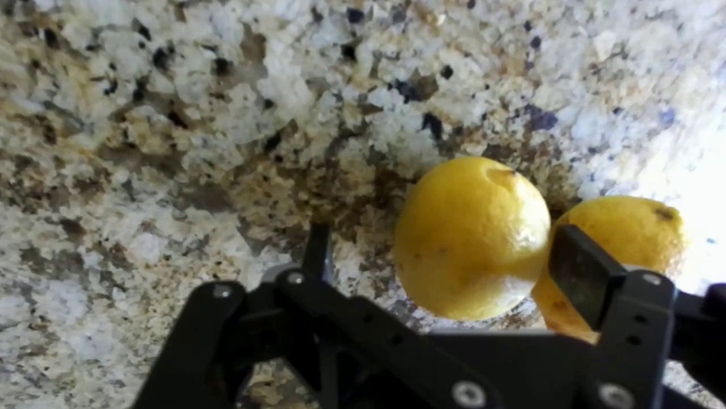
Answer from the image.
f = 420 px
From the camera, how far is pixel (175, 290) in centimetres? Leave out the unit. 18.7
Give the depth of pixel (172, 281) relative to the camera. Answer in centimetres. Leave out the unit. 18.4
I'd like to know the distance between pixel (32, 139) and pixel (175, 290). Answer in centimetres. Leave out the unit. 8.0
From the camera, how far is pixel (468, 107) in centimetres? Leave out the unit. 16.9
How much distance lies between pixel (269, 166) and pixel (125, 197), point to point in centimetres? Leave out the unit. 5.8
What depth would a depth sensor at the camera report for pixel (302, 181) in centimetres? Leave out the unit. 17.3
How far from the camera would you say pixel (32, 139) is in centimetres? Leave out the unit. 15.0
